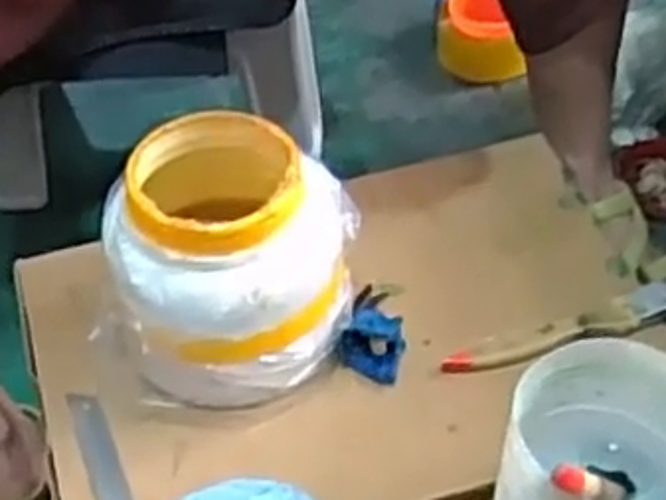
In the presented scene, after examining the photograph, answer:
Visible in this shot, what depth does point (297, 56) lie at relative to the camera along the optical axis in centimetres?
107.6

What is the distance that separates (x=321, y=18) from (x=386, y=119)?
0.204m

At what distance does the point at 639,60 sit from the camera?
114.1 centimetres

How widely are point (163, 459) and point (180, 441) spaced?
0.014m

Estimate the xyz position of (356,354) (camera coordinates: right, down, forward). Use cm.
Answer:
(1.3, 6.0, 69.2)

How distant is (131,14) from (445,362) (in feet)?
1.458

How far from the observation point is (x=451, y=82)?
123.3 centimetres

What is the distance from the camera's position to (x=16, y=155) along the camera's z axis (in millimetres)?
1074

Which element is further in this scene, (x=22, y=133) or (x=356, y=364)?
(x=22, y=133)

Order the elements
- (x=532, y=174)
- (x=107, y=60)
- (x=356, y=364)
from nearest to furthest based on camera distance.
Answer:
(x=356, y=364), (x=532, y=174), (x=107, y=60)

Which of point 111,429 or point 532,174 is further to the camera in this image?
point 532,174

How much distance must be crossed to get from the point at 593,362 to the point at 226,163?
0.220 meters

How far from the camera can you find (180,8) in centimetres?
98.4

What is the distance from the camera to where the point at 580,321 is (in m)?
0.701

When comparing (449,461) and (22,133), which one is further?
(22,133)

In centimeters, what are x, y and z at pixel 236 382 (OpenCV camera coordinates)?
(-5.3, 7.2, 65.5)

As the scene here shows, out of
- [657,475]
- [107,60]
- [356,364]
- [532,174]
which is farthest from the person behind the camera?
[107,60]

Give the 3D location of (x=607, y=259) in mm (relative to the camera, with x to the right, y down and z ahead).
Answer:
(166, 6, 751)

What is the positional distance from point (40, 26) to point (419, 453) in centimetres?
47.6

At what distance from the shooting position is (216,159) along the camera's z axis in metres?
0.658

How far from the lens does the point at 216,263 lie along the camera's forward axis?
61.1 cm

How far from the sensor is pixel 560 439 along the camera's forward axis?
639 mm

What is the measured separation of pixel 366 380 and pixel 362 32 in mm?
641
